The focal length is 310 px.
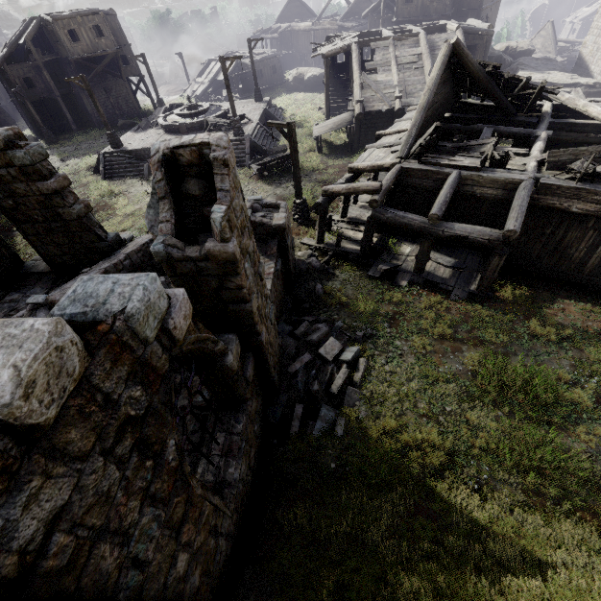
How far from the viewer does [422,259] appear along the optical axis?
38.0 ft

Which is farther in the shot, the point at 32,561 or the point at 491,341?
the point at 491,341

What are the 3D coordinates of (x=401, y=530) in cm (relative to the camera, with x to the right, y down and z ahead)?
(174, 395, 530)

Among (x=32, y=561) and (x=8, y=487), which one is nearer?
(x=8, y=487)

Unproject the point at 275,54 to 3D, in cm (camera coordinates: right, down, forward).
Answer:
(-323, -3137, 3910)

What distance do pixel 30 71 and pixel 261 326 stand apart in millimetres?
43443

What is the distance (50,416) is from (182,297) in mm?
1843

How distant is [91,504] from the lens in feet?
7.44

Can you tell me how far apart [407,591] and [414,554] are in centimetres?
70

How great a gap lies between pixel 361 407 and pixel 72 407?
6.97 metres

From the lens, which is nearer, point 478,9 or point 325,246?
point 325,246

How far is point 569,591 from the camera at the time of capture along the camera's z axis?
152 inches

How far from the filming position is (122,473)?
260cm

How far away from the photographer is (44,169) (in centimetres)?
951

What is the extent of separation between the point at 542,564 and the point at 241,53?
2168 inches

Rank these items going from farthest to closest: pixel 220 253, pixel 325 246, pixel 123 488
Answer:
pixel 325 246, pixel 220 253, pixel 123 488

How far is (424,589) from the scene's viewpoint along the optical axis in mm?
4042

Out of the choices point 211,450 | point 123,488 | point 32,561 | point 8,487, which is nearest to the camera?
point 8,487

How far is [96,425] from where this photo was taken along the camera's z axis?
234cm

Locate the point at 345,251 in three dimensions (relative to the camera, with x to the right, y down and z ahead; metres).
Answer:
(1.97, -2.18, 13.53)

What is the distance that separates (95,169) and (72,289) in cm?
2818

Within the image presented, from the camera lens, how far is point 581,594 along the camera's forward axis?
3.89 m

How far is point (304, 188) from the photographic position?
18078 mm
